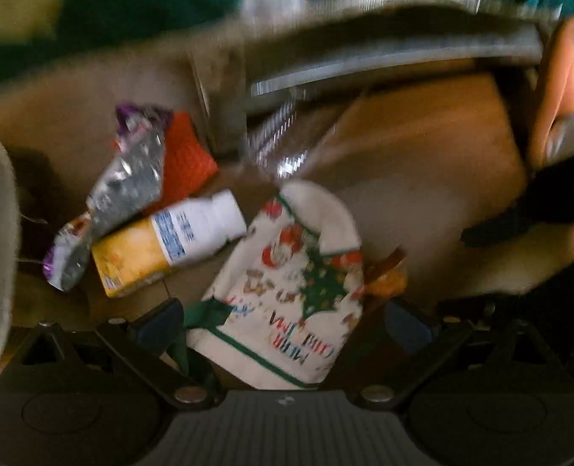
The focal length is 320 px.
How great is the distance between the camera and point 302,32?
201 mm

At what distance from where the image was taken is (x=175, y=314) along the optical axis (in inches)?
5.02

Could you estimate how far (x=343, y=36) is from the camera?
0.684 ft

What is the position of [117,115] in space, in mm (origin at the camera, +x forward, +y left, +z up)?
(222, 139, 96)

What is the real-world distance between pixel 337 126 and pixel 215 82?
6.71 inches

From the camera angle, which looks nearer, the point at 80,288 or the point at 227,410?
the point at 227,410

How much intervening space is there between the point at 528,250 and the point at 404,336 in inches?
13.75

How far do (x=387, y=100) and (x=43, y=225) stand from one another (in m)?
0.411

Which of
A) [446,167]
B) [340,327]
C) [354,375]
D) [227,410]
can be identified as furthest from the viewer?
[446,167]

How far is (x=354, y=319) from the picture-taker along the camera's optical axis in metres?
0.249

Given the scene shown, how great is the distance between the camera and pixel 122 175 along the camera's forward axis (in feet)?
0.727

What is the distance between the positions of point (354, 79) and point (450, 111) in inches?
7.20

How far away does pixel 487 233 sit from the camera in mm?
184

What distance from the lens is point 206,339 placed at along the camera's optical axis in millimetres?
255

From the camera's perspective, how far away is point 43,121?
0.931 ft

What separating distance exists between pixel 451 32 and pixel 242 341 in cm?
34.4

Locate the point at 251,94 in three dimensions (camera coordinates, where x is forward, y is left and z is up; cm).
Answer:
(21.1, 2.5, 9.9)

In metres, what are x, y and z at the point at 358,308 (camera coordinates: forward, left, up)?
(0.250, -0.058, -0.062)

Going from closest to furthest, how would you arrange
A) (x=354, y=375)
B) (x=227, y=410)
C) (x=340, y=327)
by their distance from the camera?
(x=227, y=410) < (x=340, y=327) < (x=354, y=375)

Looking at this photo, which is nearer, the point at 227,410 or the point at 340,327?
the point at 227,410

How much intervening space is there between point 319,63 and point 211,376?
27.2 cm

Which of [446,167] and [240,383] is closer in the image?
[240,383]

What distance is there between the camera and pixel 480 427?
0.042 meters
